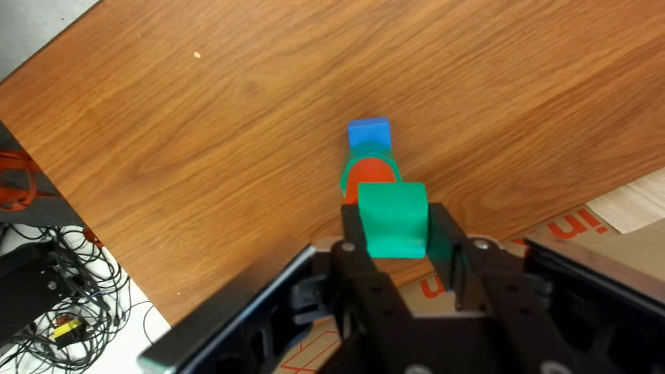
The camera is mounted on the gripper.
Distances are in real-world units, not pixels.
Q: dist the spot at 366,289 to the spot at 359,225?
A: 4.9cm
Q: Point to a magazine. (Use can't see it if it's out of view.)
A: can't see it
